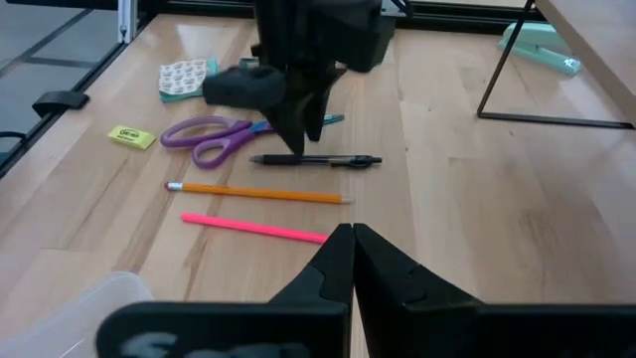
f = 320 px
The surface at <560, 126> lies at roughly 16 in from the camera.
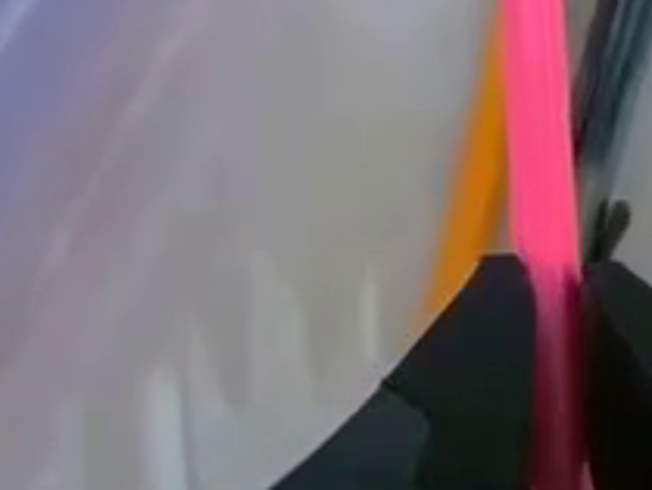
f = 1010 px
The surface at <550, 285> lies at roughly 4 in from the camera.
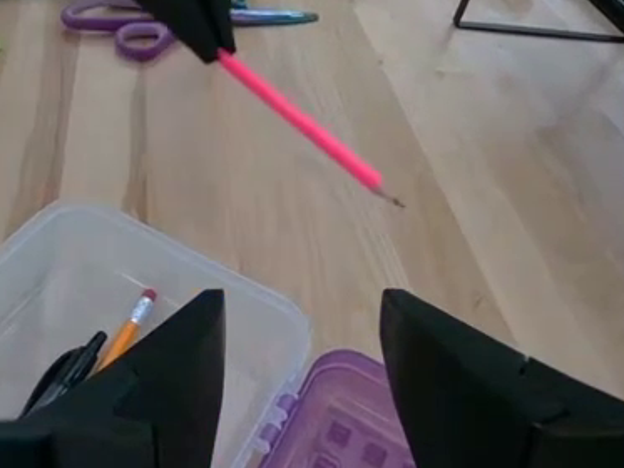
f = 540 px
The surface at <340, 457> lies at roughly 9 in from the camera.
